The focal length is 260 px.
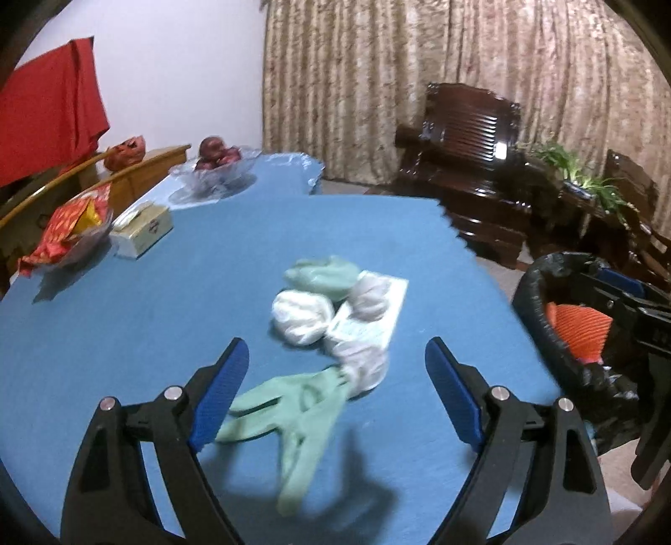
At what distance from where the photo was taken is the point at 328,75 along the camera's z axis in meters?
1.74

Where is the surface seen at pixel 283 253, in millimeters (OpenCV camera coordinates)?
(-81, -33, 379)

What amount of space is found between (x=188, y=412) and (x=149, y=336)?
0.26 m

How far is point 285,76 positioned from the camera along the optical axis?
72.71 inches

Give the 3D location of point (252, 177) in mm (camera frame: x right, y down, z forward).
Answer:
(-255, -295, 709)

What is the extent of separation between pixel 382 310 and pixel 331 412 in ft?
0.33

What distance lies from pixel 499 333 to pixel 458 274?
4.56 inches

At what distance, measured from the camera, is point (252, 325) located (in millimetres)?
269

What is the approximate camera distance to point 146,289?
0.31 metres

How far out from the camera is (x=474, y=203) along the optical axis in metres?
1.16

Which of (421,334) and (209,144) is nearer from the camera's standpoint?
(421,334)

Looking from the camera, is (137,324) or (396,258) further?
(396,258)

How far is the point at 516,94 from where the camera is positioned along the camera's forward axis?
120.9cm

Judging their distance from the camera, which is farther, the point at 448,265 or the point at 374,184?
the point at 374,184

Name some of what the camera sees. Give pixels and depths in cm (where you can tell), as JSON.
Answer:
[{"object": "glass fruit bowl", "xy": [219, 172]}, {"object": "flat white box", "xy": [373, 319], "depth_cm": 23.1}, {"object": "green glove", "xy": [294, 403], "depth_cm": 18.6}, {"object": "blue table", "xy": [126, 327], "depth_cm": 24.9}, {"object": "red cloth", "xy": [46, 122]}, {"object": "tissue box", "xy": [143, 229], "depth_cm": 36.5}]

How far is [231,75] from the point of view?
1.57 metres

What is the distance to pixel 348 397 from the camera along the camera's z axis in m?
0.19

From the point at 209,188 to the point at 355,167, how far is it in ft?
6.00
